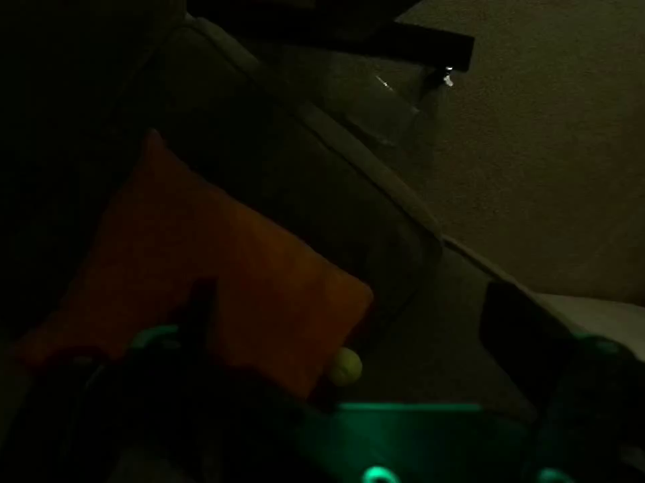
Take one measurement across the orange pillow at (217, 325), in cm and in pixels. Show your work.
Actual span ≈ 38.2 cm
Edges: (91, 247), (314, 386)
Span in the image = sqrt((314 - 91)^2 + (386 - 247)^2) = 263 px
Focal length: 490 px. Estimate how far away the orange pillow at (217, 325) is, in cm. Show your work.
Distance = focal length * actual span / span in the image = 490 * 38.2 / 263 = 71.2 cm
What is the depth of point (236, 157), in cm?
77.0
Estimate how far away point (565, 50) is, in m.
1.174
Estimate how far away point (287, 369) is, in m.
0.707
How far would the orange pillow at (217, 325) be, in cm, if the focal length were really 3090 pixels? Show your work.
Distance = focal length * actual span / span in the image = 3090 * 38.2 / 263 = 448.8 cm
